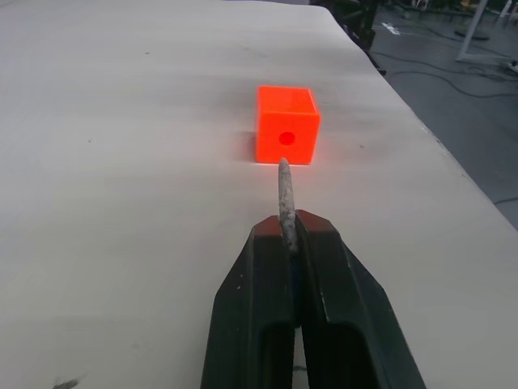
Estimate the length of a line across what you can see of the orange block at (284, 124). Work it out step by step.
Physical size ≈ 2.9 cm
Endpoints: (256, 124), (319, 126)
Apparent size = √((319 - 256)² + (126 - 124)²) = 63 px
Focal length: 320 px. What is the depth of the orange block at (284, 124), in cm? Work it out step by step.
Distance = focal length × physical size / apparent size = 320 × 2.9 / 63 = 14.7 cm
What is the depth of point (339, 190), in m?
0.150
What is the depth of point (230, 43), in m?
0.320
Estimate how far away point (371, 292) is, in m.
0.065
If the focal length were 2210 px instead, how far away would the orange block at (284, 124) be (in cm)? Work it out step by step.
Distance = focal length × physical size / apparent size = 2210 × 2.9 / 63 = 101.7 cm
